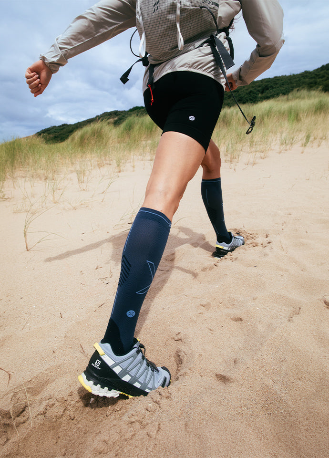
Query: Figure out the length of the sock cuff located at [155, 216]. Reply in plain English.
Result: The longest side of the sock cuff located at [155, 216] is approximately 80 millimetres.
